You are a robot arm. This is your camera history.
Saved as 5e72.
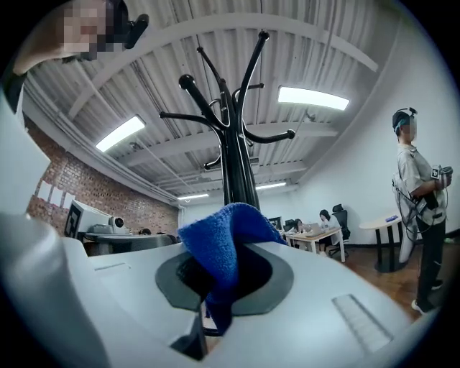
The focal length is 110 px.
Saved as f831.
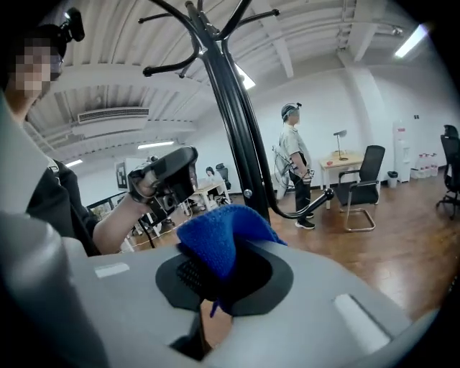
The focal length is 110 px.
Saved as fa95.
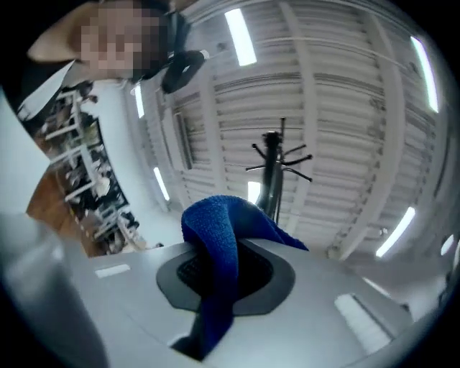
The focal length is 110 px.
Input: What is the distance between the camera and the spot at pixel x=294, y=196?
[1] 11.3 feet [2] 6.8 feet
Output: 2
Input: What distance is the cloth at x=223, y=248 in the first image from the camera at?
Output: 0.2 feet
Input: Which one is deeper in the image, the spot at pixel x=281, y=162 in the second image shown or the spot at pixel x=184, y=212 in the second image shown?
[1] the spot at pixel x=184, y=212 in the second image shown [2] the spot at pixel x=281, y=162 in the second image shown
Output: 1
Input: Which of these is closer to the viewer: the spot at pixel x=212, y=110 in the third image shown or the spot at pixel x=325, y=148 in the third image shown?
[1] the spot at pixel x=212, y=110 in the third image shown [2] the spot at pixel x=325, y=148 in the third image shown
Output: 2
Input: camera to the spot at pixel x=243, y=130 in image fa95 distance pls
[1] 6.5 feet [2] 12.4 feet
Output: 1
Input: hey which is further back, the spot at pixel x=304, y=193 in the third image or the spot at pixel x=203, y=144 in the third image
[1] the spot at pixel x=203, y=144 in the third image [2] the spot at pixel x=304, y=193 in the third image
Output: 1
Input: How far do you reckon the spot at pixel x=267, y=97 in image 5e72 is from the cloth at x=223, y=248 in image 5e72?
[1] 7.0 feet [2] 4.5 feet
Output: 1
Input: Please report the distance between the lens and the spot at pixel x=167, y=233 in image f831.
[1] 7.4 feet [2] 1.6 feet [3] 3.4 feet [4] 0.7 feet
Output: 1
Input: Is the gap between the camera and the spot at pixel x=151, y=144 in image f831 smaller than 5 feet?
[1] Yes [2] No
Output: 2
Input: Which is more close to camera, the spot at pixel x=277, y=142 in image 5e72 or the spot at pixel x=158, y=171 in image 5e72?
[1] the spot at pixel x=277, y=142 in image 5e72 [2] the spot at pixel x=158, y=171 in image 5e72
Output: 1
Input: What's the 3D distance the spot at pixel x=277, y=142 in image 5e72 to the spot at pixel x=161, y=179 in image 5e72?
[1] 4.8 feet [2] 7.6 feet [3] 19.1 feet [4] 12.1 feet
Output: 4
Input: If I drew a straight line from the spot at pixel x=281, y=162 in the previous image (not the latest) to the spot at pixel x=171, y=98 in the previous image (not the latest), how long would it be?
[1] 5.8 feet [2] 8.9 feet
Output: 2
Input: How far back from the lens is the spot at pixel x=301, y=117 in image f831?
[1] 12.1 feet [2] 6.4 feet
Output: 2
